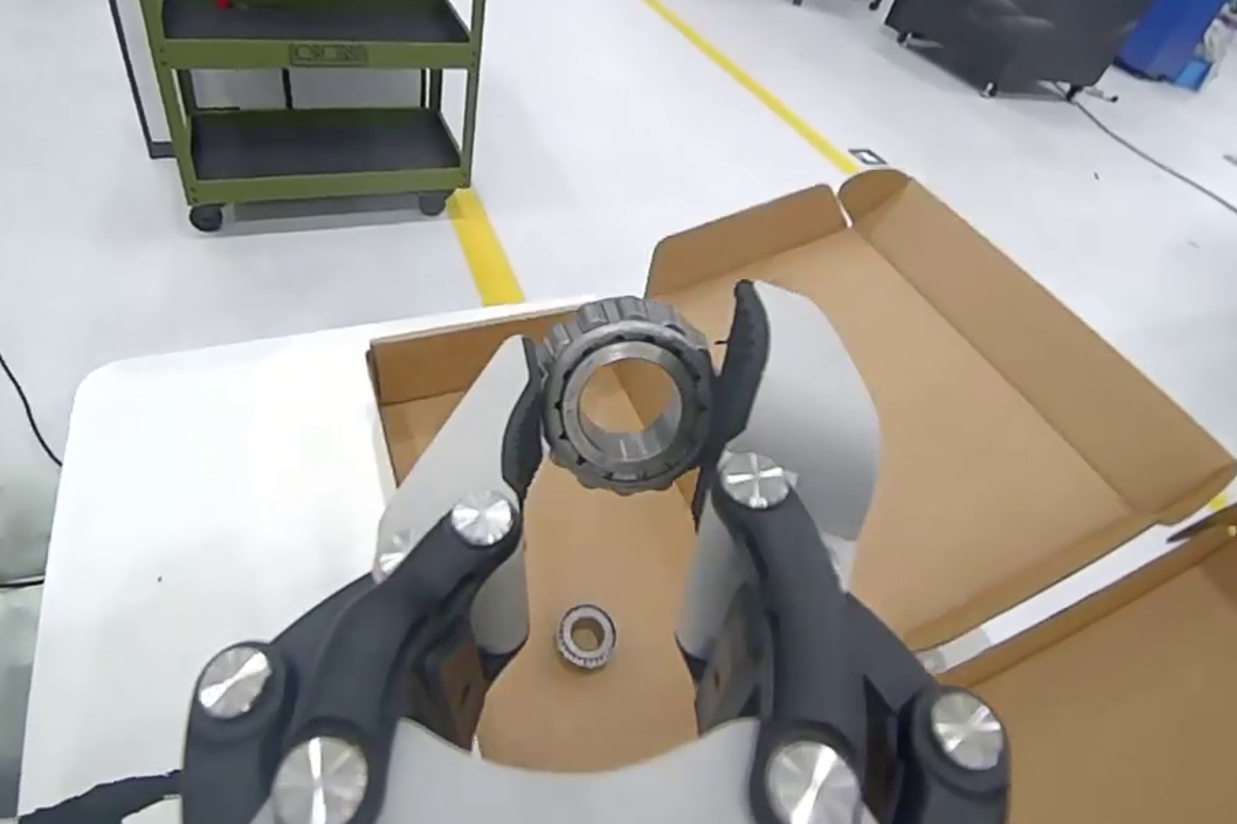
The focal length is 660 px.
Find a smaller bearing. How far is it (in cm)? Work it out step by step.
Pixel: (589, 633)
Edge pixels: (586, 604), (586, 671)
Span in the image = 671 − 604 = 67 px
True span ≈ 3.8 cm
Depth = focal length × true span ÷ span in the image = 660 × 3.8 ÷ 67 = 37.4 cm
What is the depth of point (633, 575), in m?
0.440
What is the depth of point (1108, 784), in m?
0.276
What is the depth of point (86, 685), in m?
0.353
